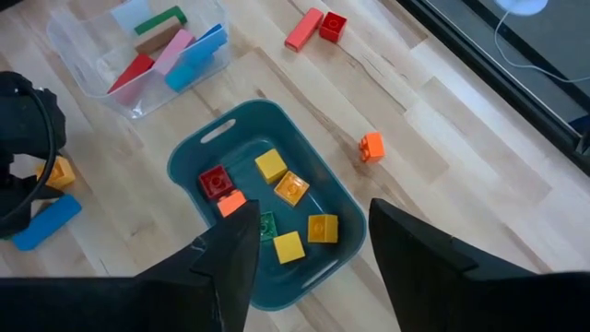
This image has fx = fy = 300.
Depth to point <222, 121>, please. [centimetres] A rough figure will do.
34 centimetres
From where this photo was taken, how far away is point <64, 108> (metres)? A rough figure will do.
0.42 metres
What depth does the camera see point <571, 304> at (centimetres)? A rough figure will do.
4 centimetres
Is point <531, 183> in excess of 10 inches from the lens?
yes
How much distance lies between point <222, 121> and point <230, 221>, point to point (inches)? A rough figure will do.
11 inches
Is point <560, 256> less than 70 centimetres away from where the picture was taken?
yes
